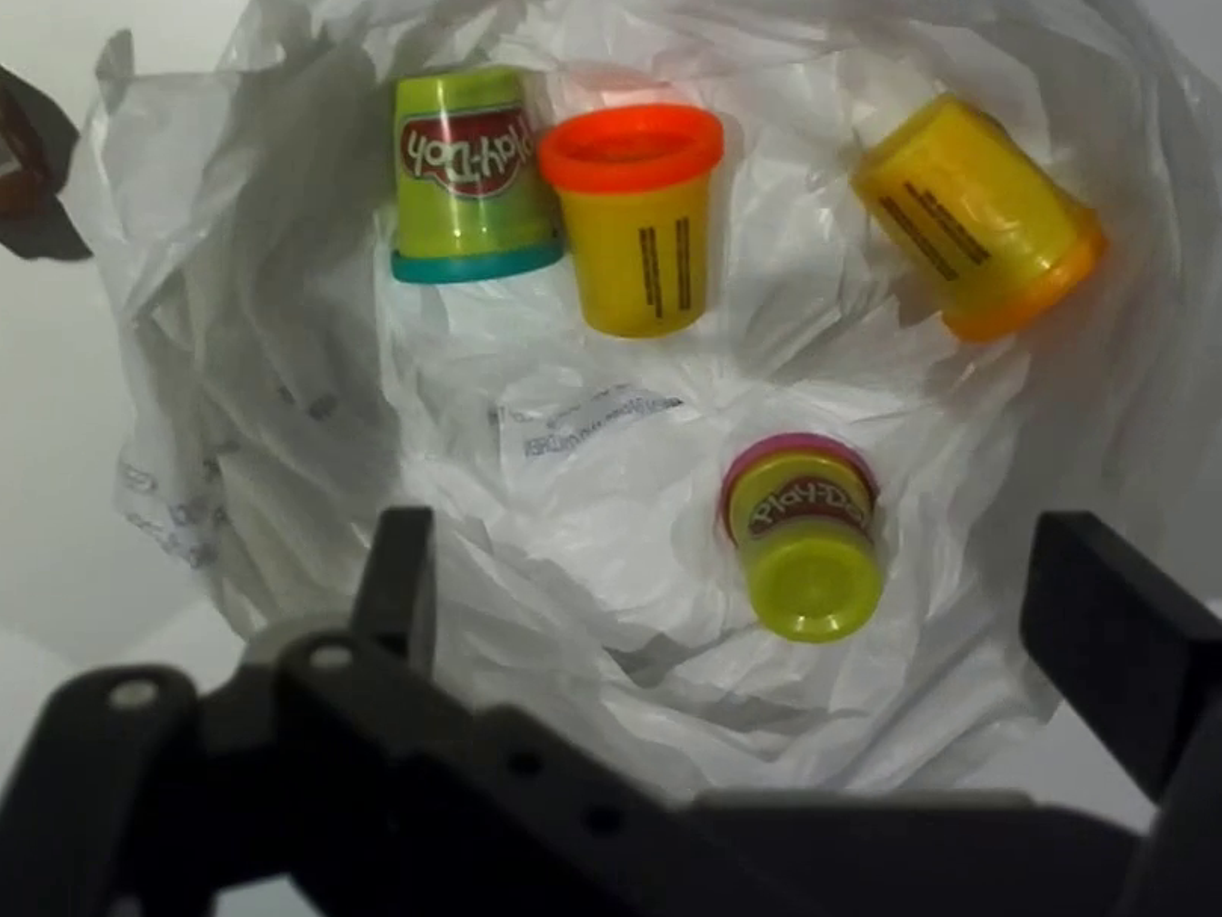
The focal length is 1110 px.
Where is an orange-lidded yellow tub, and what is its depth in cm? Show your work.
Location: (967, 216)
Edges: (900, 126), (1052, 308)
Size in the image = √((1052 − 900)² + (308 − 126)²) = 237 px
Actual size ≈ 6.3 cm
Depth = focal length × actual size / size in the image = 1110 × 6.3 / 237 = 29.5 cm
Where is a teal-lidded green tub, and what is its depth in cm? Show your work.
Location: (467, 177)
Edges: (459, 71), (480, 280)
Size in the image = √((480 − 459)² + (280 − 71)²) = 210 px
Actual size ≈ 5.6 cm
Depth = focal length × actual size / size in the image = 1110 × 5.6 / 210 = 29.6 cm
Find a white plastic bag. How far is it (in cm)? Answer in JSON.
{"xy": [257, 301], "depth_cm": 35.0}
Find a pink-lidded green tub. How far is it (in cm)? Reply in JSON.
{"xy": [810, 550], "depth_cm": 32.5}
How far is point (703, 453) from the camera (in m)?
0.369
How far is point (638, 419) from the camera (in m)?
0.363
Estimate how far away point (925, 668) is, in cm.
35.0
